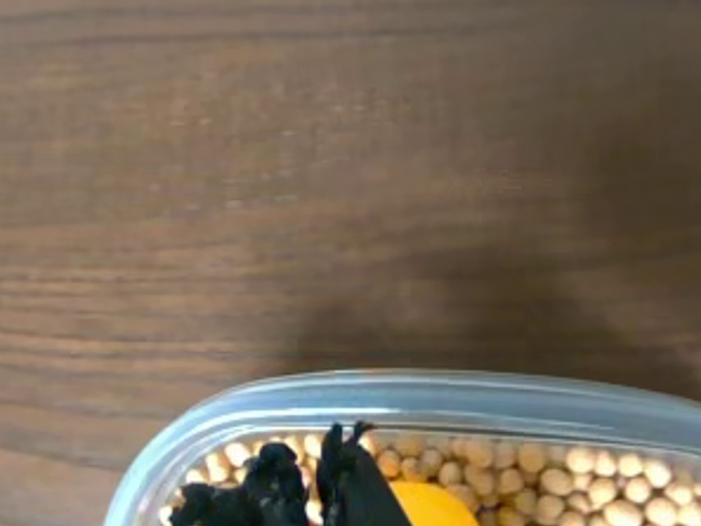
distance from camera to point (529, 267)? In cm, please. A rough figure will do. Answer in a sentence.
Along the camera's viewing axis, point (529, 267) is 24 centimeters out.
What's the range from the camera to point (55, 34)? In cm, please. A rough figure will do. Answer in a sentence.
Point (55, 34) appears at a camera distance of 28 centimeters.
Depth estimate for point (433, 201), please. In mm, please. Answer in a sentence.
The z-distance from the camera to point (433, 201) is 247 millimeters.
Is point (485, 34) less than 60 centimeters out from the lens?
yep
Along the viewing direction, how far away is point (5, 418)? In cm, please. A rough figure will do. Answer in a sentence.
Point (5, 418) appears at a camera distance of 26 centimeters.
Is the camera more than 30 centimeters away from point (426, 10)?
nope
